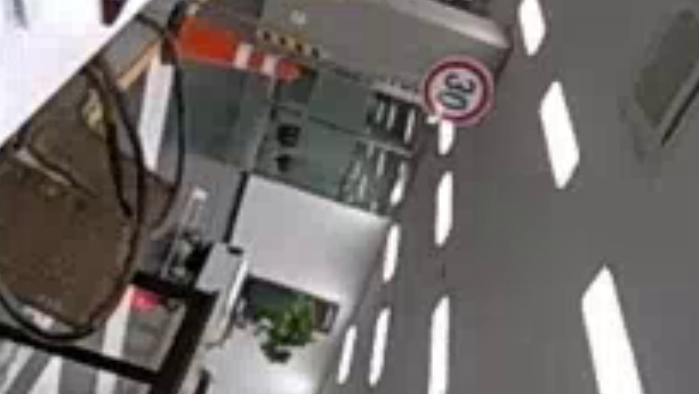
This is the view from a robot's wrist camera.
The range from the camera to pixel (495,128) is 8.028 metres.
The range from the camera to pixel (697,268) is 3.270 metres.
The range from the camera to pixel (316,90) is 11.879 metres.
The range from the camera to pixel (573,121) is 5.548 metres.
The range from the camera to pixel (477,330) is 6.201 metres.
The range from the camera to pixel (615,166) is 4.530 metres.
